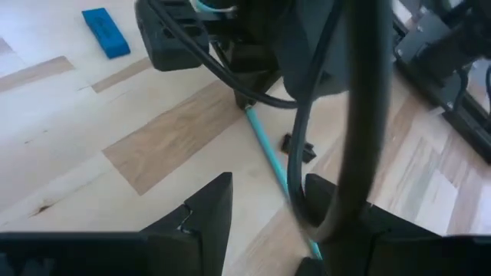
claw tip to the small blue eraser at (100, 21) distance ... 22 cm
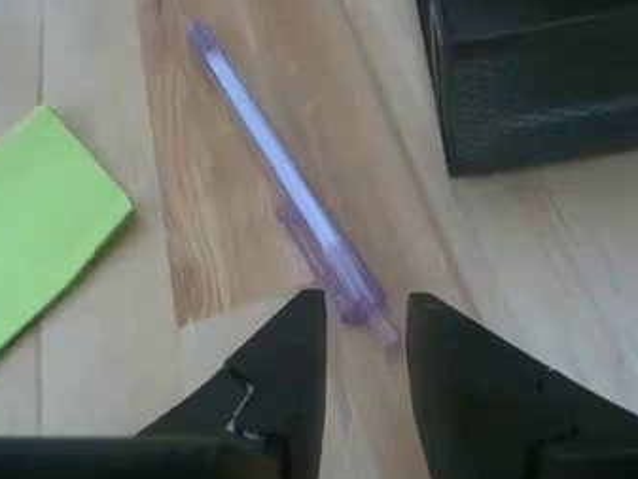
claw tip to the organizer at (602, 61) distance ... 10 cm
